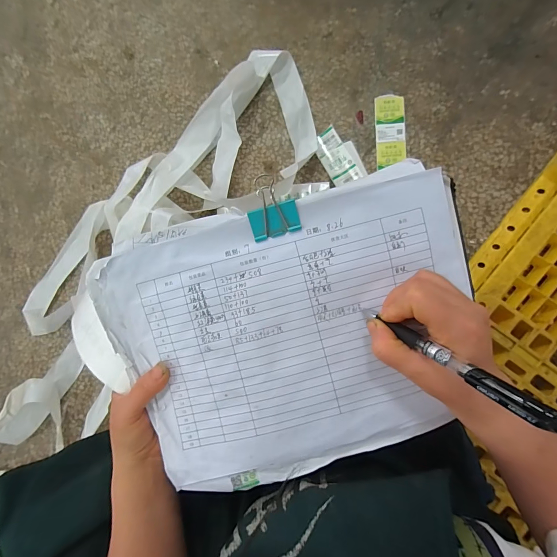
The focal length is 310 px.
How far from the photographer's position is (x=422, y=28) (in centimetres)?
67.2

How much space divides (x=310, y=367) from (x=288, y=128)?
0.602 meters

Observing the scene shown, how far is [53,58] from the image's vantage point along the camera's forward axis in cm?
78.8

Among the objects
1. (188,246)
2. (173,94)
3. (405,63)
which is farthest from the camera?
(173,94)

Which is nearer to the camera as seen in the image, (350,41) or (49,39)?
(350,41)

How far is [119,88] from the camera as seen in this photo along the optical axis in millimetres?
768

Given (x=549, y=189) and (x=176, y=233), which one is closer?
(x=176, y=233)

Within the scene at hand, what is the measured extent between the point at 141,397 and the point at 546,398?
598 millimetres

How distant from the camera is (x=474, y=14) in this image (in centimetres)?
65.4

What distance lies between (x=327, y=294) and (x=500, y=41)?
2.490ft

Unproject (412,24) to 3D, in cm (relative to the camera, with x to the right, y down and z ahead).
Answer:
(29.1, -55.2, 67.7)

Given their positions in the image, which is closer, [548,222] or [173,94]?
[548,222]

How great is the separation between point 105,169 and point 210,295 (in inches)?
26.95

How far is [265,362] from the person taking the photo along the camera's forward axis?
26.8 centimetres

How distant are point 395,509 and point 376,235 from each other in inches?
8.00

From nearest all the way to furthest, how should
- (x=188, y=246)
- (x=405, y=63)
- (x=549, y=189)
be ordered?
(x=188, y=246) → (x=549, y=189) → (x=405, y=63)

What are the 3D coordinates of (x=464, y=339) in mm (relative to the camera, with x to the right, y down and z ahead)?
(122, 40, 205)

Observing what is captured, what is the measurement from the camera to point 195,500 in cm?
34.8

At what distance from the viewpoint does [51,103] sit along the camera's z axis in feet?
2.567

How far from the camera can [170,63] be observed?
0.749 meters

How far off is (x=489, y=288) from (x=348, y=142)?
0.413 metres

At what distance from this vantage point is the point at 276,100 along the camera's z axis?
2.351ft

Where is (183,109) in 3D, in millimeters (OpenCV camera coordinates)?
(-229, -406, 750)
